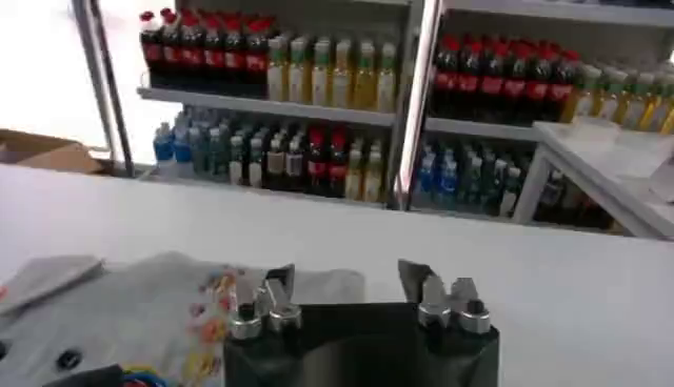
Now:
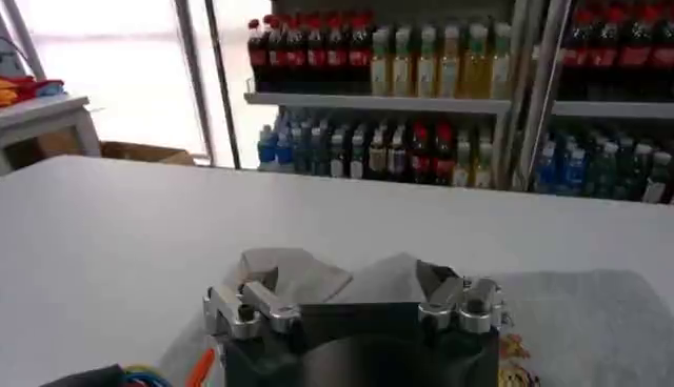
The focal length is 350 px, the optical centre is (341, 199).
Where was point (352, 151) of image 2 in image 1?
[250, 154]
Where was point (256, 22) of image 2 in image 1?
[149, 14]
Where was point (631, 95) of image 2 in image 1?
[490, 117]
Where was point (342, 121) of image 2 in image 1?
[245, 122]
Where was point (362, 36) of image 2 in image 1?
[260, 41]
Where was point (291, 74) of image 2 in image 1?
[188, 72]
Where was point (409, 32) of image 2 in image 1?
[305, 42]
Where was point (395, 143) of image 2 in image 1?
[292, 148]
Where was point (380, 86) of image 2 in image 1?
[277, 92]
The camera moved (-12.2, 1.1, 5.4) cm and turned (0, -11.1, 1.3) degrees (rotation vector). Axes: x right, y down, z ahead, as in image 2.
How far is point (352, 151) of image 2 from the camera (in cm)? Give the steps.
In image 1: (250, 154)
Lens distortion: small
With the camera's turn undone = (250, 154) rotated by (0, 11.1, -1.3) degrees = (319, 157)
Parallax in x = 319 - 352 = -33 px
Pixels from centre = 319 - 341 = -22 px
Depth = (focal length * move right - pixels from centre * move ahead) / parallax = (350 * (-12.2) - (-22) * 5.4) / (-33) = (-4270 - (-118.8)) / (-33) = -4151.2 / (-33) = 125.8 cm
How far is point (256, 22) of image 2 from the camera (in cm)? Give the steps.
In image 1: (149, 14)
Lens distortion: small
With the camera's turn undone = (149, 14) rotated by (0, 11.1, -1.3) degrees = (226, 32)
Parallax in x = 226 - 256 = -30 px
Pixels from centre = 226 - 341 = -115 px
Depth = (focal length * move right - pixels from centre * move ahead) / parallax = (350 * (-12.2) - (-115) * 5.4) / (-30) = (-4270 - (-621)) / (-30) = -3649 / (-30) = 121.6 cm
